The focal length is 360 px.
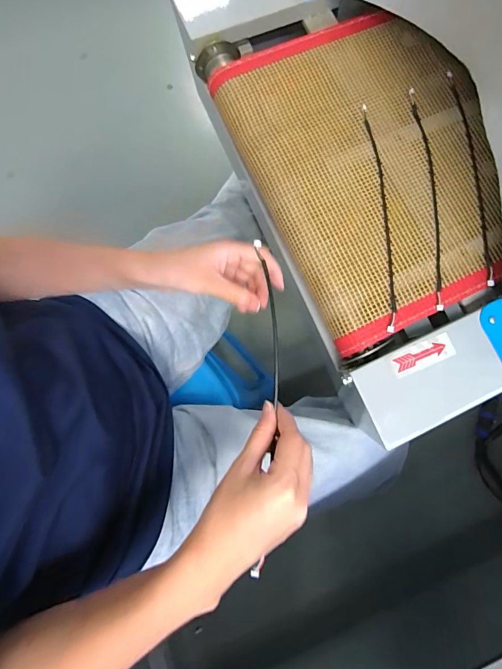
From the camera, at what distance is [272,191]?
1.372ft

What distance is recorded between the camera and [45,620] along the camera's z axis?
314 mm

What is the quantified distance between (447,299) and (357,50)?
338mm

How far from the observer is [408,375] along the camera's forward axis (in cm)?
37.0

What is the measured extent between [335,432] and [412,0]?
53.4 cm

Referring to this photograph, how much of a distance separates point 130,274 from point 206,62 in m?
0.331

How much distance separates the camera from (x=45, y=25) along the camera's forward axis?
1.747 meters

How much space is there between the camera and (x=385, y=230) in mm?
397

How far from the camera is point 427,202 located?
39.4cm

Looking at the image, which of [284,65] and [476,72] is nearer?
[476,72]

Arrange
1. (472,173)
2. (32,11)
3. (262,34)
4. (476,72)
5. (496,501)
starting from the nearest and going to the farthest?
1. (476,72)
2. (472,173)
3. (262,34)
4. (496,501)
5. (32,11)

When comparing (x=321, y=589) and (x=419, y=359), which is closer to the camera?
(x=419, y=359)

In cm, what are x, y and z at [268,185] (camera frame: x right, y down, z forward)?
(2.3, -18.6, 42.1)

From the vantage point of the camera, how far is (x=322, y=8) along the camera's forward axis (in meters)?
0.430

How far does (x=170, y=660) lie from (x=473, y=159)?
1.178 metres

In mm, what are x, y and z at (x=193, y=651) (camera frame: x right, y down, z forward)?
(-115, 701, 969)

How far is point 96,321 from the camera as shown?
43.0 cm

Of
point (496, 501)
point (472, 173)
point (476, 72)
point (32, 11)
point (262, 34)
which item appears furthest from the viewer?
point (32, 11)

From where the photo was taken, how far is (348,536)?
37.00 inches

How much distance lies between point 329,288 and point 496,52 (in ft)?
0.964

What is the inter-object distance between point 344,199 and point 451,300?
0.553 ft

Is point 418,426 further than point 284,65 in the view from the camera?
No

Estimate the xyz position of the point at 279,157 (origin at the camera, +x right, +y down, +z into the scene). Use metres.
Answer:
(0.037, -0.223, 0.420)
